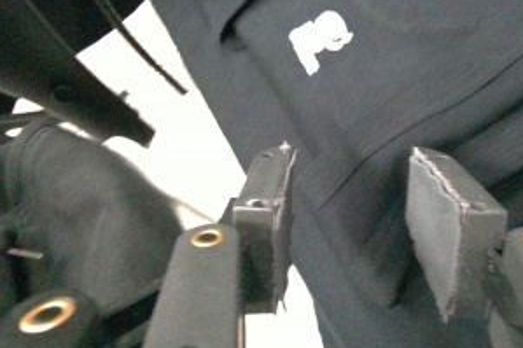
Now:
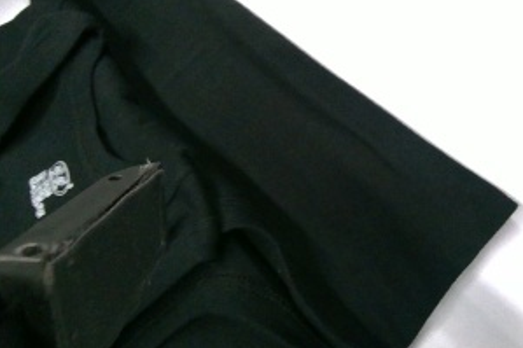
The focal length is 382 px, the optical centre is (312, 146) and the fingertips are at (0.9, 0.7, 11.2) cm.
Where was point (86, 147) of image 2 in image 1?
out of view
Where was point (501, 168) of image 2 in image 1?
out of view
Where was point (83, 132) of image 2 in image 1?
out of view
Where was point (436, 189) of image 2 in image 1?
out of view
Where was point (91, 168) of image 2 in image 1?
[379, 15]
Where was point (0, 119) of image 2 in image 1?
out of view
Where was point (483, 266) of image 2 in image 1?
out of view
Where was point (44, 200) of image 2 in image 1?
[315, 55]
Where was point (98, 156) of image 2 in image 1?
[387, 0]
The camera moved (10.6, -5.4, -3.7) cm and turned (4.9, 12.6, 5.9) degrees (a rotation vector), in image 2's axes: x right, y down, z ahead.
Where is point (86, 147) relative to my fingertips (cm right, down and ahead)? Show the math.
Match in image 1: out of view, so can't triangulate
Estimated depth ≈ 20.9 cm
Right of the camera = (x - centre x) · depth / focal length = (86 - 312) · 20.9 / 382 = -12.4 cm
Down from the camera = (y - centre y) · depth / focal length = (147 - 146) · 20.9 / 382 = 0.1 cm
Offset = (right, down, depth) - fingertips = (-12.4, 0.1, 20.9) - (0.9, 0.7, 11.2) = (-13.3, -0.6, 9.7) cm
If I closed now, would that point be between the fingertips? no
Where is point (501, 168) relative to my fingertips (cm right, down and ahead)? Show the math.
Match in image 1: out of view, so can't triangulate
Estimated depth ≈ 16.7 cm
Right of the camera = (x - centre x) · depth / focal length = (501 - 312) · 16.7 / 382 = 8.3 cm
Down from the camera = (y - centre y) · depth / focal length = (168 - 146) · 16.7 / 382 = 1.0 cm
Offset = (right, down, depth) - fingertips = (8.3, 1.0, 16.7) - (0.9, 0.7, 11.2) = (7.4, 0.3, 5.5) cm
If I closed now, would that point be between the fingertips? no
